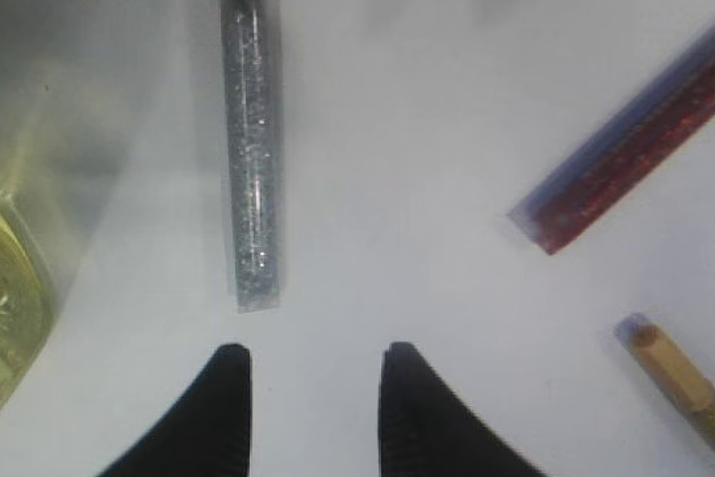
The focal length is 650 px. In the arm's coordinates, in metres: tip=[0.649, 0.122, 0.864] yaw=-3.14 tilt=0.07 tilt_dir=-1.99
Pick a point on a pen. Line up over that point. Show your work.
Pen: at (249, 162)
Spot straight below the gripper: (304, 230)
Offset right in the picture ~ -0.017 m
Offset up in the picture ~ 0.022 m
Picture right, in the arm's axes = (cos(yaw), sin(yaw)) = (cos(-3.14), sin(-3.14)) = (-1.000, -0.002)
Picture up, in the arm's axes = (-sin(yaw), cos(yaw)) = (0.002, -1.000)
Move = offset right * picture right + offset up * picture up = -0.017 * (-1.000, -0.002) + 0.022 * (0.002, -1.000) = (0.017, -0.022) m
Target = tip + move = (0.649, 0.122) + (0.017, -0.022) = (0.666, 0.100) m
Length of the move = sqrt(0.017**2 + (-0.022)**2) = 0.028 m
Lined up before the move (within 0.02 m)? 0.028 >= 0.02, so no
